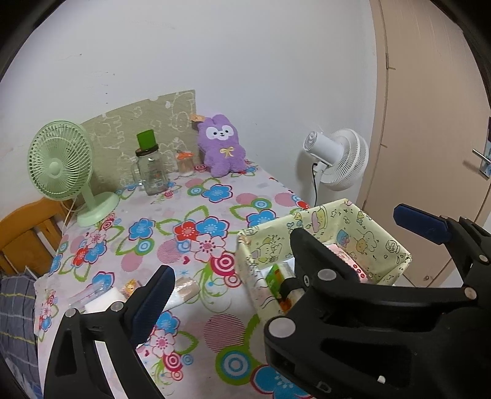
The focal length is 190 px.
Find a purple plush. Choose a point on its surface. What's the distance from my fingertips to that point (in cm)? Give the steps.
Where the fingertips would meet: pixel (247, 263), depth ≈ 13.1 cm
Purple plush: pixel (217, 135), depth ≈ 54.8 cm
Forward = object depth − fingertip depth = 54.8 − 13.1 = 41.7 cm
Right of the fingertips ≈ -9.4 cm
Down from the fingertips ≈ -28.2 cm
Distance = √(forward² + right² + down²) = √(41.7² + (-9.4)² + (-28.2)²) = 51.2 cm
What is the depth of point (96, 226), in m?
0.41
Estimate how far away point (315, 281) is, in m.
0.06
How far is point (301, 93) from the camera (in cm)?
66.9
